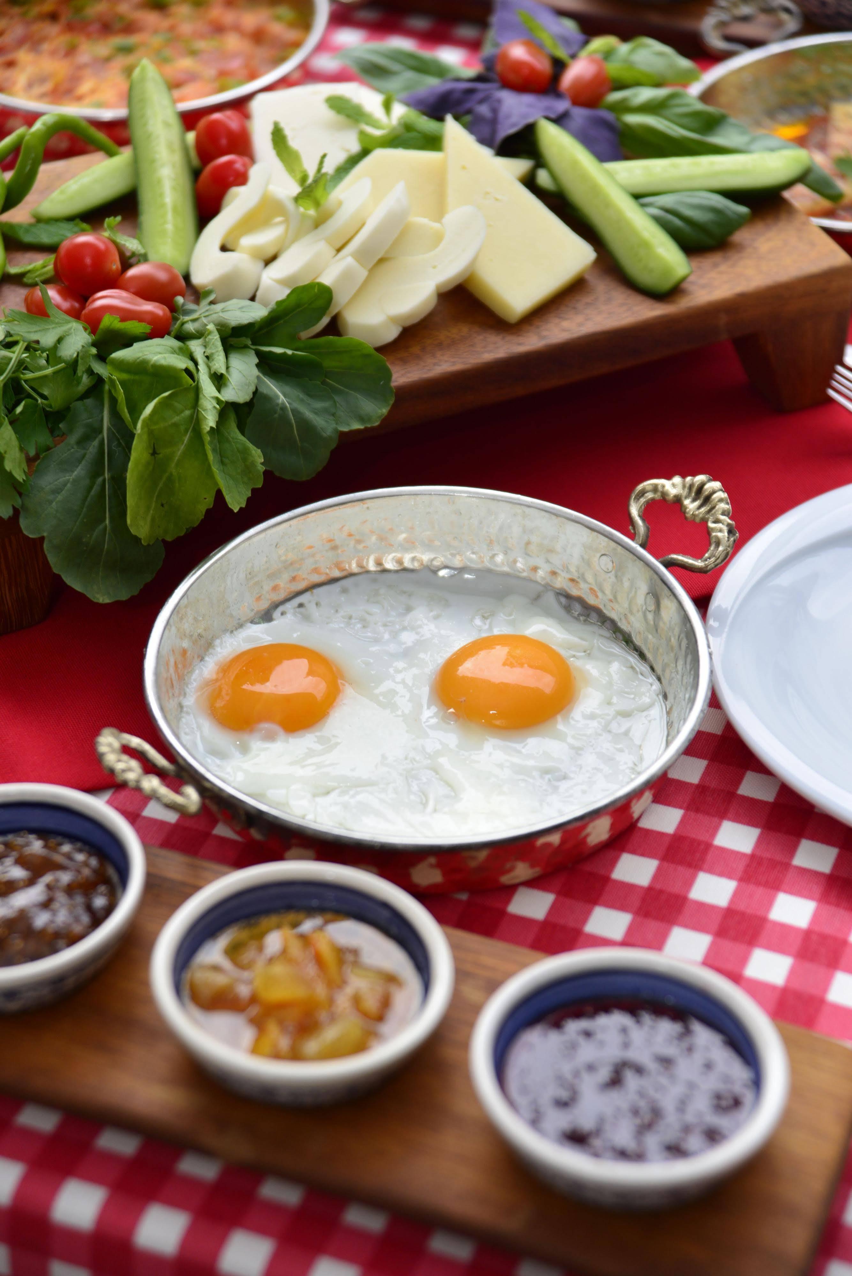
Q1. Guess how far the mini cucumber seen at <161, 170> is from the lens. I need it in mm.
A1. Approx. 730 millimeters.

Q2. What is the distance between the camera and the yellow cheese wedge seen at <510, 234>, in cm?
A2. Approx. 70.6 centimeters.

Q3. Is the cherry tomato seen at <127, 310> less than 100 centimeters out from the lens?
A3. Yes.

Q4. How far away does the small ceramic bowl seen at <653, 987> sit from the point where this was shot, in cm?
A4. Approx. 48.7 centimeters.

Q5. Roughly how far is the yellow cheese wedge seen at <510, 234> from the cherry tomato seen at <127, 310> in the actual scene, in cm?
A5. Approx. 15.8 centimeters.

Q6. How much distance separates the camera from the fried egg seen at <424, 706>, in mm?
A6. Approx. 594 millimeters.

